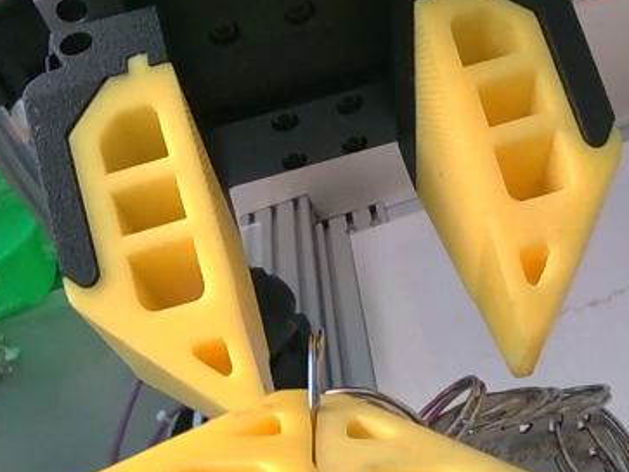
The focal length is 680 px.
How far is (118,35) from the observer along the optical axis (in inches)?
4.85

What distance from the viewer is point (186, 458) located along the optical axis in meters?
0.07

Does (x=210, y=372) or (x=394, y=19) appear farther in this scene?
(x=394, y=19)

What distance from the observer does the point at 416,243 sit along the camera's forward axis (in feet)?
2.34

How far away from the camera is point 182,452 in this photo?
7.5 centimetres

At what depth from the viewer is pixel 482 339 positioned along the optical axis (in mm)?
588

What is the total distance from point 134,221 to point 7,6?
0.36 metres

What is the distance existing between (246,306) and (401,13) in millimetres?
66

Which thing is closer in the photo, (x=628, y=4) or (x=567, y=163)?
(x=567, y=163)

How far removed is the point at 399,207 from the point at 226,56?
2.181 ft

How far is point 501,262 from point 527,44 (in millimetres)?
40

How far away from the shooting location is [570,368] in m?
0.54

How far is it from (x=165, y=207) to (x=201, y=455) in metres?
0.05

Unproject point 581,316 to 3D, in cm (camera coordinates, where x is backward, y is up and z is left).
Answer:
(-56.8, -6.6, -22.0)

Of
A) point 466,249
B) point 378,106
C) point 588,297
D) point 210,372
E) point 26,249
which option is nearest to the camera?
point 210,372

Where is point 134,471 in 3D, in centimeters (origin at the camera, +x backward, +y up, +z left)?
(-7.1, -2.4, 1.8)

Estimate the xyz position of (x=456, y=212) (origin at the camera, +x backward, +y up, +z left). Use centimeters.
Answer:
(-12.9, 0.5, -2.7)

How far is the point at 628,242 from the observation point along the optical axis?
611 millimetres

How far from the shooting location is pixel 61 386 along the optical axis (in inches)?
29.13

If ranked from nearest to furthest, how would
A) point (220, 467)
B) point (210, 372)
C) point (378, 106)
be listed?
point (220, 467), point (210, 372), point (378, 106)

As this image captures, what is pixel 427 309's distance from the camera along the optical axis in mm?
636

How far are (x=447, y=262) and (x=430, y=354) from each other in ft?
0.37

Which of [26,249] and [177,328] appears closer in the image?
[177,328]
